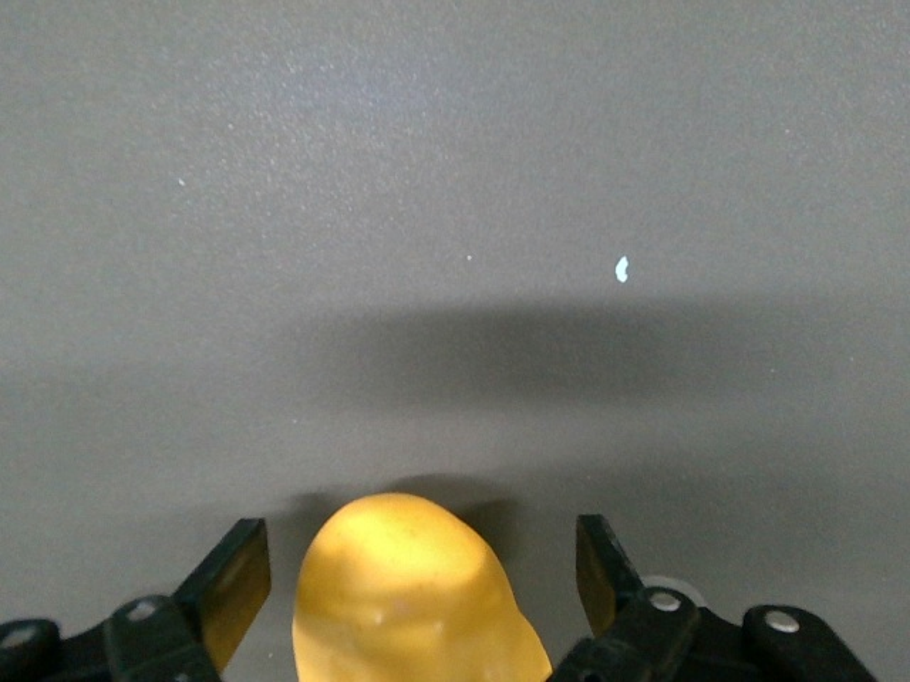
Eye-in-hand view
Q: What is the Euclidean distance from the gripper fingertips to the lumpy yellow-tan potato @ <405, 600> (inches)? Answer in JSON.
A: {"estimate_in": 1.2}
